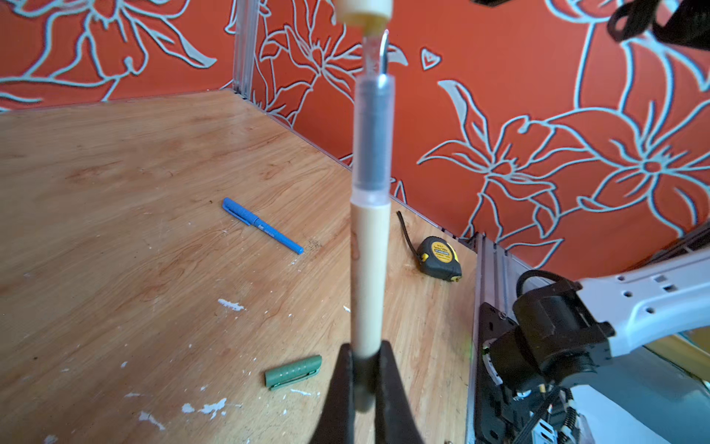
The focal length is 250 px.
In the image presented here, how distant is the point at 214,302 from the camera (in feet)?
0.90

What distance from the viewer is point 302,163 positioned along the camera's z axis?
20.84 inches

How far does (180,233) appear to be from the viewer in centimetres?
31.7

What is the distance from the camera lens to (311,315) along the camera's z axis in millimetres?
306

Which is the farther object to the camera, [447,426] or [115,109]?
[115,109]

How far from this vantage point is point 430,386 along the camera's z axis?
0.985ft

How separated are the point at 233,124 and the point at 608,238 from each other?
31.88 inches

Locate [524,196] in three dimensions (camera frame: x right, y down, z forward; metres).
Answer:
(0.352, -0.034, 0.536)

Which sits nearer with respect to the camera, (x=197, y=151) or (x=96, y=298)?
(x=96, y=298)

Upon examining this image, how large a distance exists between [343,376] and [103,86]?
2.109 ft

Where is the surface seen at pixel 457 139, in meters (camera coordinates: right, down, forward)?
(0.210, -0.149, 0.543)

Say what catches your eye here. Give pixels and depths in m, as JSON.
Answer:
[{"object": "tan pen", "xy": [370, 269], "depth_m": 0.074}, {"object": "blue cap", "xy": [237, 209], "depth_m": 0.363}, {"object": "green cap", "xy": [294, 372], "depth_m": 0.248}, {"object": "blue pen", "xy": [265, 228], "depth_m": 0.362}]

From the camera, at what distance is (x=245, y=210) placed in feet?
1.20

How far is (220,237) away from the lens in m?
0.33

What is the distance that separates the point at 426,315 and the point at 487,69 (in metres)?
0.43

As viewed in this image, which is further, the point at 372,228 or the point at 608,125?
the point at 608,125

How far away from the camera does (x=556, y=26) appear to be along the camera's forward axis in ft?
1.34

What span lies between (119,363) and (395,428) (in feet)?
0.90
